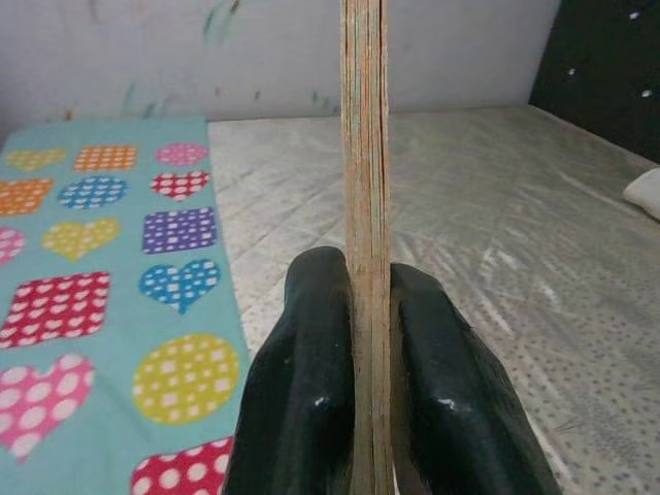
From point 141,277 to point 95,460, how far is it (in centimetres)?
28.9

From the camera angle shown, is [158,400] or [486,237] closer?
[158,400]

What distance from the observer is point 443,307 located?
7.4cm

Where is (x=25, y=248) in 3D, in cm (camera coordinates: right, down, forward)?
(-51.4, -0.1, 69.3)

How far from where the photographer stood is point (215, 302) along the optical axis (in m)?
0.63

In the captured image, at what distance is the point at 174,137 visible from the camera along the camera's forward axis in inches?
42.31

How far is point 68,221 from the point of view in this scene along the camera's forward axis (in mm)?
759

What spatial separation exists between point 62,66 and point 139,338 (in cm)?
85.1

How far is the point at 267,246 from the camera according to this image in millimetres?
745

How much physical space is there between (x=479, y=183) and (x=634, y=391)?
1.888ft

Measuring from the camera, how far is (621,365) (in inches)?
22.65

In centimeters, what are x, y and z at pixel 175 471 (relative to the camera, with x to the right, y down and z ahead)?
(-16.4, 22.8, 42.9)

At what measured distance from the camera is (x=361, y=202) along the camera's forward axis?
0.283 feet

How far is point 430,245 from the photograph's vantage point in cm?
77.5

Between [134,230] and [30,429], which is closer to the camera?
[30,429]

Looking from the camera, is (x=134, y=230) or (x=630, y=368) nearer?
(x=630, y=368)

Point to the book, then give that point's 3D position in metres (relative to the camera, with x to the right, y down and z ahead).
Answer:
[364,156], at (0.006, -0.019, 0.087)

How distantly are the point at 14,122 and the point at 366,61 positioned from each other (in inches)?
51.79
